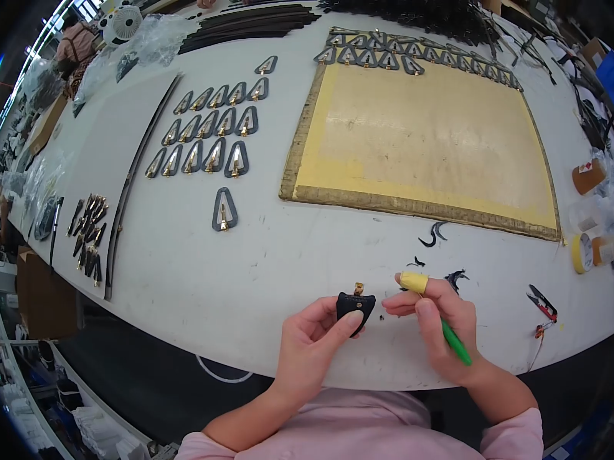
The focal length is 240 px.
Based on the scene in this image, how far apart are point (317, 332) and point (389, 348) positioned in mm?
99

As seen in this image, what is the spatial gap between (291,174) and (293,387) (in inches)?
10.46

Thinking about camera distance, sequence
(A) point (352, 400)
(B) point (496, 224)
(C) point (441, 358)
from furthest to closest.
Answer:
1. (A) point (352, 400)
2. (B) point (496, 224)
3. (C) point (441, 358)

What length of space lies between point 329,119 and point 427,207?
20.0 centimetres

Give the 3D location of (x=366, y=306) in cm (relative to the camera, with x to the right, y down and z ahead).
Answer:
(6.1, 7.9, 22.9)

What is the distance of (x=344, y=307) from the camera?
23.4 centimetres

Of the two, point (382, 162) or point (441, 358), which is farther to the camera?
point (382, 162)

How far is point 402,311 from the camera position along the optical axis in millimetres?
231

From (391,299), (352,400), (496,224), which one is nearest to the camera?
(391,299)

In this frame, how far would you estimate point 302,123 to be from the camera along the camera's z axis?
34.5cm

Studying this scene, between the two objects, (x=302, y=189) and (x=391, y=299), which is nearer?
(x=391, y=299)

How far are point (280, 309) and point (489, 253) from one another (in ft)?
1.017

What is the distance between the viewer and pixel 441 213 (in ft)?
0.943

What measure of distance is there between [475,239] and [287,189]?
28.0cm

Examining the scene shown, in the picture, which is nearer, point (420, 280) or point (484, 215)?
point (420, 280)

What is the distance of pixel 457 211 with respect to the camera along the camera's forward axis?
0.928ft

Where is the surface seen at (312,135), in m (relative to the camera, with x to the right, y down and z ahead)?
(0.007, -0.143, 0.339)

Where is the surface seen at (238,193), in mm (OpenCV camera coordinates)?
(-102, -54, 341)

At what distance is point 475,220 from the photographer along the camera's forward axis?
279 millimetres

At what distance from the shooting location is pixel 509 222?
267 mm

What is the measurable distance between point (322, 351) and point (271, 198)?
21.5 centimetres

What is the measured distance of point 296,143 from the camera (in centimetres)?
33.7

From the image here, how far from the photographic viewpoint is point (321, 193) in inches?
12.33
